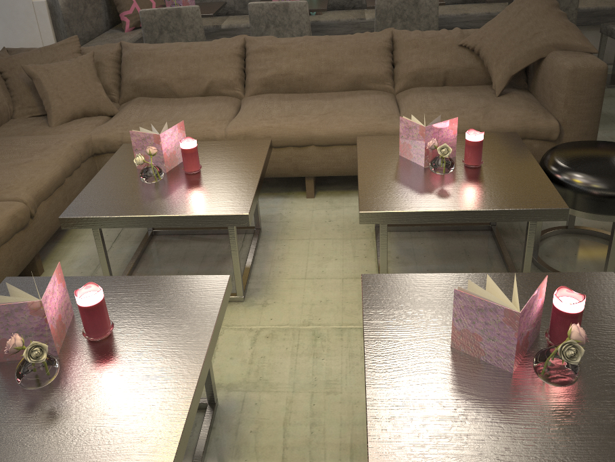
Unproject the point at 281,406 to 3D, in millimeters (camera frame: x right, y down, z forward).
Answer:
(-76, 512, 1807)

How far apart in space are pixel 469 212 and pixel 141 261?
137cm

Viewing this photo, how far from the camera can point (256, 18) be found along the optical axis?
11.9ft

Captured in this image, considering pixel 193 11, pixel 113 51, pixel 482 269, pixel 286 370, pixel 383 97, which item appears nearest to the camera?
pixel 286 370

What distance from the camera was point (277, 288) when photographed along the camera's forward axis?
7.58 ft

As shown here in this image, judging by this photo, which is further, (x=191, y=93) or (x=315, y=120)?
(x=191, y=93)

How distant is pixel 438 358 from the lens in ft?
4.43

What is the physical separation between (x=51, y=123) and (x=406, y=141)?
1.75 m

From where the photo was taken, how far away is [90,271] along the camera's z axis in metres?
2.48

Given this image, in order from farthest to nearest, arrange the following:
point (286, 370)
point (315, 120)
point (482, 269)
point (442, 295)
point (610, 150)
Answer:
point (315, 120) → point (482, 269) → point (610, 150) → point (286, 370) → point (442, 295)

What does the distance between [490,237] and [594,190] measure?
58 centimetres

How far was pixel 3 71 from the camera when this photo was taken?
118 inches

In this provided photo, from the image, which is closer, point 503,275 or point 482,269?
point 503,275

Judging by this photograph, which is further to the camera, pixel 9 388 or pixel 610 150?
pixel 610 150

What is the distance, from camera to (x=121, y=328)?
150 centimetres

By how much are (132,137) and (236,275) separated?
0.67 meters

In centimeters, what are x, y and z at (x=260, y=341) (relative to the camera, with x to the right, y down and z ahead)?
(-16, 37, 205)

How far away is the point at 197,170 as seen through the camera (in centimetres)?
227

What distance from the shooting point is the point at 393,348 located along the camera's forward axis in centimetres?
139

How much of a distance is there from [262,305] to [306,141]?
866 millimetres

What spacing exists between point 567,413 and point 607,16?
404 centimetres

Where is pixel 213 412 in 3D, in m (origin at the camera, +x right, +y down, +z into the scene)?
(-0.27, 0.52, 1.77)

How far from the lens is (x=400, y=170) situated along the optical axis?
2193mm
